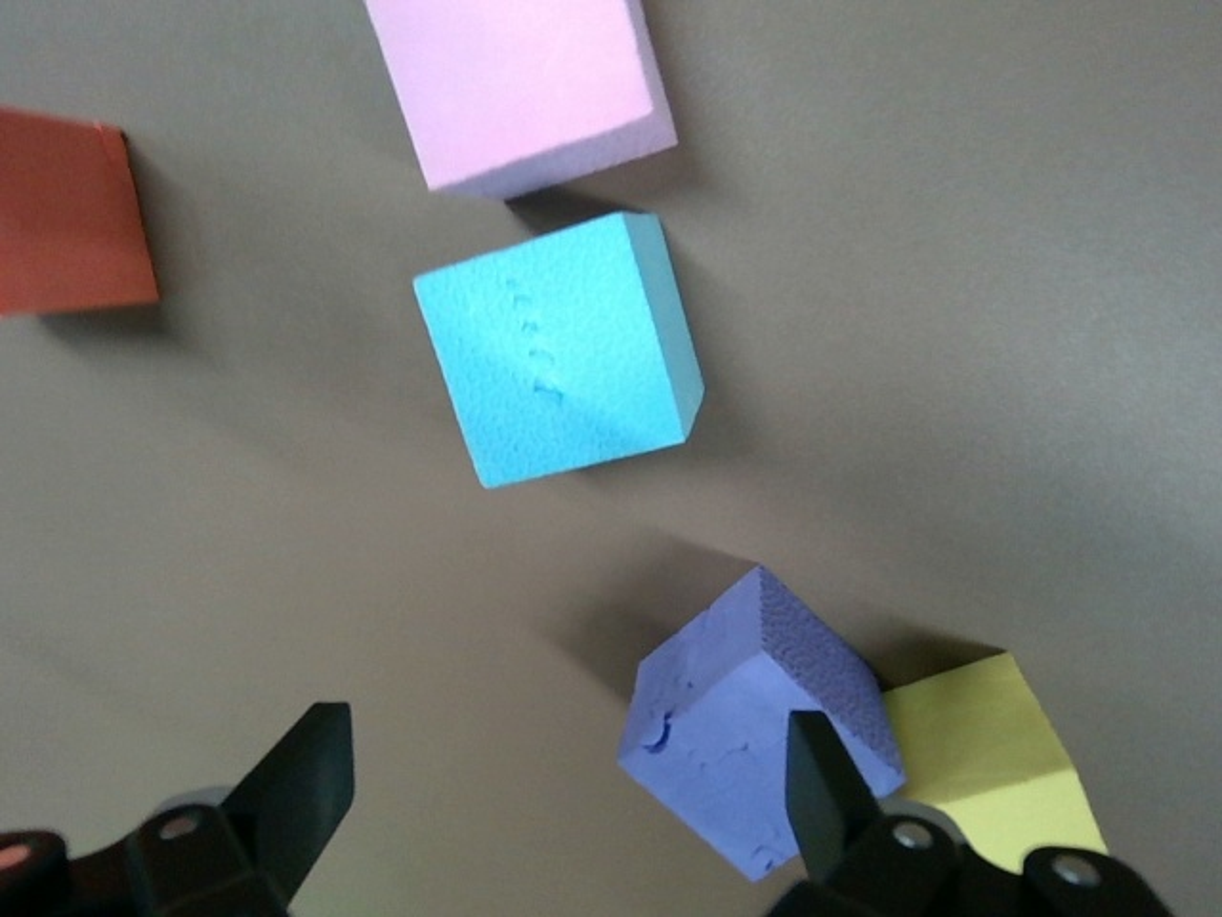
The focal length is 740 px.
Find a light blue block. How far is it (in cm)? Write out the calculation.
Pixel: (556, 356)
Edges: (531, 238), (603, 460)
Apparent span = √((603 - 531)² + (460 - 238)²) = 233 px
Actual span ≈ 5.9 cm
Distance = focal length × actual span / apparent span = 740 × 5.9 / 233 = 18.7 cm
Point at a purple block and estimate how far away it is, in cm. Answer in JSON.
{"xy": [737, 717], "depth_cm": 21.6}
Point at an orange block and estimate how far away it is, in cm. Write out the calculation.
Pixel: (65, 211)
Edges: (80, 121), (80, 310)
Apparent span = 310 - 121 = 189 px
Actual span ≈ 6.2 cm
Distance = focal length × actual span / apparent span = 740 × 6.2 / 189 = 24.3 cm
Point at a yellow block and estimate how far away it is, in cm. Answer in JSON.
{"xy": [995, 753], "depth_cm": 22.1}
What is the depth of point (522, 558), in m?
0.279
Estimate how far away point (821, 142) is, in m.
0.220
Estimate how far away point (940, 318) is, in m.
0.229
